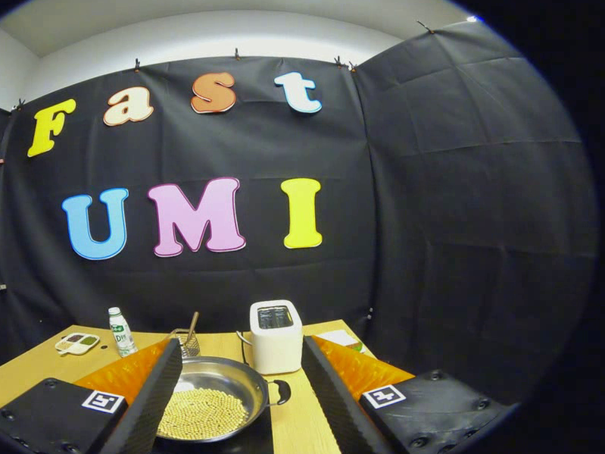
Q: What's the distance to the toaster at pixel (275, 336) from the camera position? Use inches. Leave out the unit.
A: 20.8
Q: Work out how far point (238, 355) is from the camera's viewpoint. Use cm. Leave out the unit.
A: 65.4
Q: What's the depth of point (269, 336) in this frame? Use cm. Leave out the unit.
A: 52.6
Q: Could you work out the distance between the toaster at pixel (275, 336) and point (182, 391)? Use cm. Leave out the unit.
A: 27.5
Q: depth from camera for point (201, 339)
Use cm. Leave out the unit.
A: 73.7
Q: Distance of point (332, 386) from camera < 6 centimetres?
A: No
